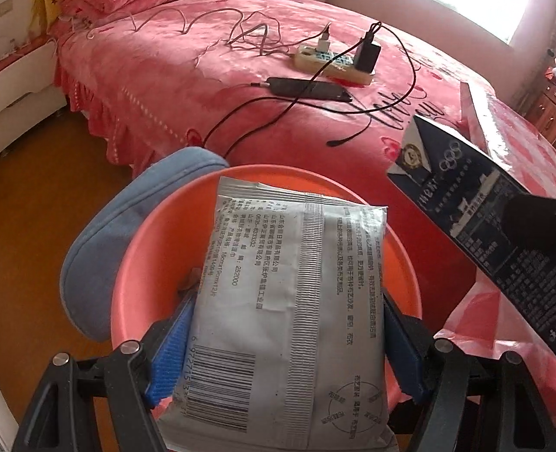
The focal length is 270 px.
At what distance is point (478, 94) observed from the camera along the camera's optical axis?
0.339 metres

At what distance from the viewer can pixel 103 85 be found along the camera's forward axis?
1.674ft

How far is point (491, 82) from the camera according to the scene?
160.6 centimetres

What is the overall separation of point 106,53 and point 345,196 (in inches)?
30.14

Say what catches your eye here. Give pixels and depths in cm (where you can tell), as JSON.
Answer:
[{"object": "blue cushion", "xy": [118, 218], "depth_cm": 20.8}, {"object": "orange basin", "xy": [131, 270], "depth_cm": 14.9}, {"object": "bed", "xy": [213, 71], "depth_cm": 39.1}, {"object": "milk carton", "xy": [499, 237]}, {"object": "grey packet", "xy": [291, 313], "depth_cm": 9.8}]

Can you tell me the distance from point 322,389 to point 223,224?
0.283 feet

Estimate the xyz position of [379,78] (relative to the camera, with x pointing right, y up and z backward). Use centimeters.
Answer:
(22.7, 33.4, -50.4)

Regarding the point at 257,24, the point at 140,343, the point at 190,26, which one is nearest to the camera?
the point at 140,343

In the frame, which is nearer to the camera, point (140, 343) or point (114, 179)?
point (140, 343)

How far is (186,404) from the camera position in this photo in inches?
3.10

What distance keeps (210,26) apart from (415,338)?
86.6cm

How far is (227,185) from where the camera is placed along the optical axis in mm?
152

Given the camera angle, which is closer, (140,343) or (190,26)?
(140,343)

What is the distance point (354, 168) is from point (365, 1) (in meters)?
2.809

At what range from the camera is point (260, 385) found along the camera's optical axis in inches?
3.24

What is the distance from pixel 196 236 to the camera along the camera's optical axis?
221 mm

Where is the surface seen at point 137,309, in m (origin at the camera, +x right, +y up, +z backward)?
(-0.089, -0.053, -0.146)

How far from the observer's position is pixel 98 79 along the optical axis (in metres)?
0.524
